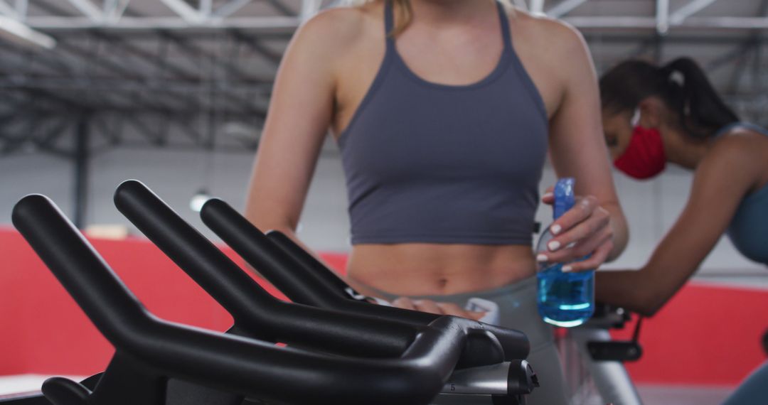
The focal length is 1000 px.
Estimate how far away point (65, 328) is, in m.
2.17
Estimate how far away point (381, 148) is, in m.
1.25
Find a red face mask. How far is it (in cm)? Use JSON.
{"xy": [643, 154], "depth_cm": 214.7}
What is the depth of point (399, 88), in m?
1.26
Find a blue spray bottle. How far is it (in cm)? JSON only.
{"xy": [559, 283], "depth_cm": 125.6}
